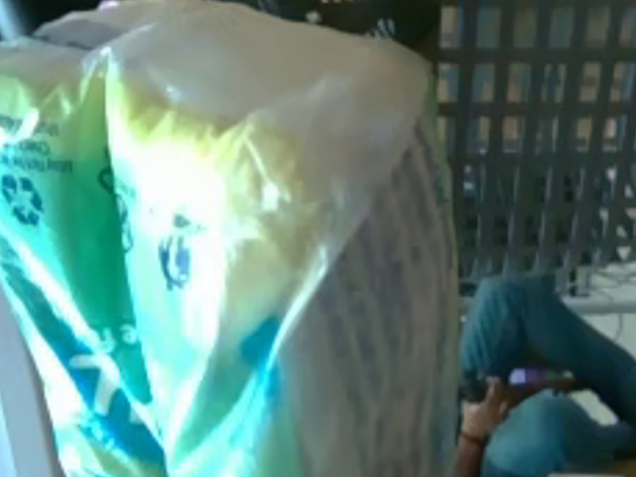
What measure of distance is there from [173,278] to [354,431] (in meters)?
0.019

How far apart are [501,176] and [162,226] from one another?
1.849 ft

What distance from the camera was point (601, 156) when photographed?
2.015ft

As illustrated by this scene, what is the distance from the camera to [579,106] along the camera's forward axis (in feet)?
1.943

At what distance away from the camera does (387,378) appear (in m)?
0.076

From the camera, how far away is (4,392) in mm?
478

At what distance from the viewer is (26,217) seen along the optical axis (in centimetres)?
8.0

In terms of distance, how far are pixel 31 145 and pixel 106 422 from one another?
0.029 m

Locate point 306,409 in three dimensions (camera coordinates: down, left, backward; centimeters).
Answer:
(1.3, 0.1, -6.8)

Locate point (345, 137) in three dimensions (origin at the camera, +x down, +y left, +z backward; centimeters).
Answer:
(-0.8, -0.2, -7.0)

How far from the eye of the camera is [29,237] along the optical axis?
0.082 metres

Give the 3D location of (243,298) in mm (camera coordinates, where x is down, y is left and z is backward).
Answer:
(4, 5, -66)

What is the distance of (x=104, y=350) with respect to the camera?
8.4cm

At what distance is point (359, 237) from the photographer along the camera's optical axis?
68mm

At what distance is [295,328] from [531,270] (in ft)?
2.020

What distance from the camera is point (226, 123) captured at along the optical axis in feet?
0.223
